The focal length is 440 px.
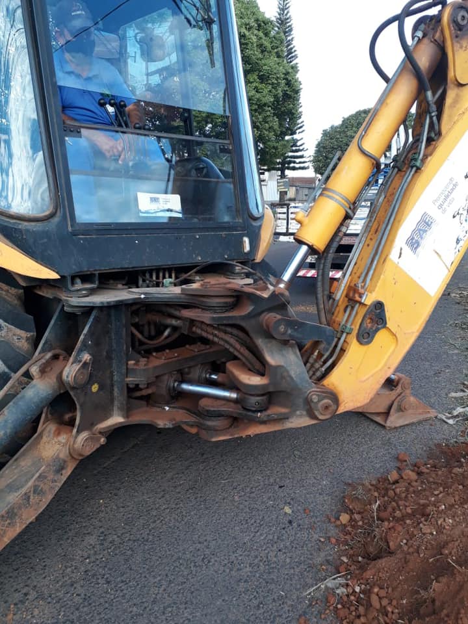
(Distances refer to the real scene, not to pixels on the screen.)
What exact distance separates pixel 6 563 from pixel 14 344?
3.47 ft

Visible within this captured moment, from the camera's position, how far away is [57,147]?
192 centimetres

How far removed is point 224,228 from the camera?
248cm

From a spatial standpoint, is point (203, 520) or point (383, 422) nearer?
point (203, 520)

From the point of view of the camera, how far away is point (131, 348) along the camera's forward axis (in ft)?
7.58

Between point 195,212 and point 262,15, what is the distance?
1940 cm

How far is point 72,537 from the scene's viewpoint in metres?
2.29

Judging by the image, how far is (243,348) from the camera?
2324 millimetres

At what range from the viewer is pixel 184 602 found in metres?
1.95

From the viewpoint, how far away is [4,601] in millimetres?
1951

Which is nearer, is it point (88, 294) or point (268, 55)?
point (88, 294)

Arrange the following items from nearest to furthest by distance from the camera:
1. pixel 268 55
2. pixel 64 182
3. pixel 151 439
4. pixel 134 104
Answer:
pixel 64 182
pixel 134 104
pixel 151 439
pixel 268 55

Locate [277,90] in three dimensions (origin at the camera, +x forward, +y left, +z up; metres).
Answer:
(18.77, -1.83, 9.39)

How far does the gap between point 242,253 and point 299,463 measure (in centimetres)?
140

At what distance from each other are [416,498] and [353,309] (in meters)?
1.08

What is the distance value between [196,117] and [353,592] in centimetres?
249

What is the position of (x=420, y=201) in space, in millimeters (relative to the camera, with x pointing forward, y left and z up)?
(2484, -1043, 617)

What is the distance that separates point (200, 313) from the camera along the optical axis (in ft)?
7.02

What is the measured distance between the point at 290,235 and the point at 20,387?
595 cm

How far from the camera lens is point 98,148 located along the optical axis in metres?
2.09

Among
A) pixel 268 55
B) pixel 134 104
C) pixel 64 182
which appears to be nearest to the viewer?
pixel 64 182

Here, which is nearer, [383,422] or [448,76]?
[448,76]

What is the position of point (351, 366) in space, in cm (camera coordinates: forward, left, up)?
(255, -67, -31)
